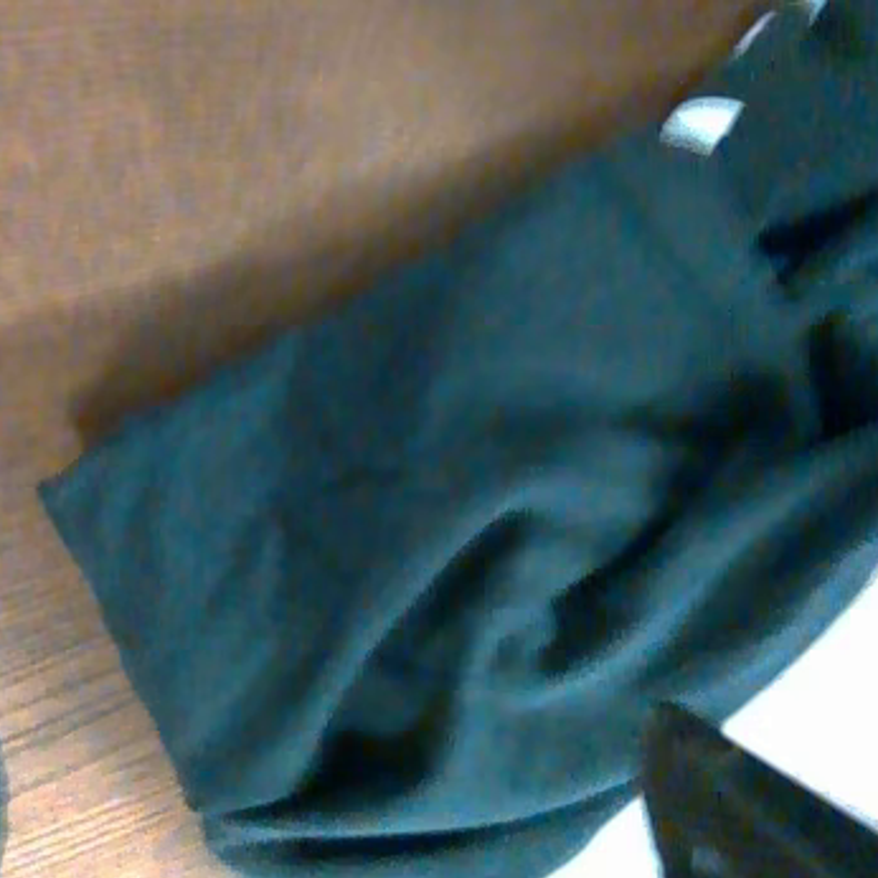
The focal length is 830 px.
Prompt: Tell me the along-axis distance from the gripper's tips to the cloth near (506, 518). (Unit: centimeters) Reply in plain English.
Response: That'd be 8.1 cm.

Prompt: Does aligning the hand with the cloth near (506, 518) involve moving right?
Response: Yes

